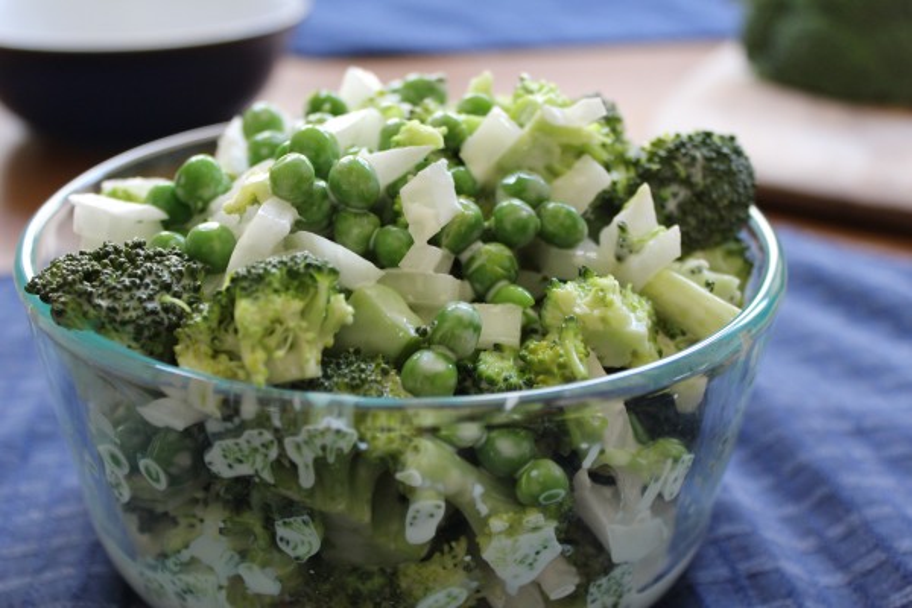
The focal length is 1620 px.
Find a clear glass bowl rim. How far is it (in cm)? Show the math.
Pixel: (567, 392)
Endpoints: (14, 277), (762, 332)
Apparent size = √((762 - 14)² + (332 - 277)²) = 750 px
True size ≈ 13.7 cm
Depth = focal length × true size / apparent size = 1620 × 13.7 / 750 = 29.6 cm
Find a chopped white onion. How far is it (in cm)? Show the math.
Pixel: (336, 259)
Endpoints: (291, 234), (377, 280)
Apparent size = √((377 - 291)² + (280 - 234)²) = 98 px
True size ≈ 1.8 cm
Depth = focal length × true size / apparent size = 1620 × 1.8 / 98 = 29.8 cm
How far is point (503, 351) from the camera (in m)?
0.304
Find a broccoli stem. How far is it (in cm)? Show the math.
Pixel: (455, 481)
Endpoints: (406, 450), (509, 511)
Apparent size = √((509 - 406)² + (511 - 450)²) = 120 px
True size ≈ 2.1 cm
Depth = focal length × true size / apparent size = 1620 × 2.1 / 120 = 28.4 cm
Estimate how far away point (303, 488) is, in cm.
28.1
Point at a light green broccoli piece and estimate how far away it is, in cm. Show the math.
Pixel: (266, 323)
Endpoints: (178, 361), (339, 291)
Apparent size = √((339 - 178)² + (361 - 291)²) = 176 px
True size ≈ 3.1 cm
Depth = focal length × true size / apparent size = 1620 × 3.1 / 176 = 28.5 cm
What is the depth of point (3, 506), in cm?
36.6
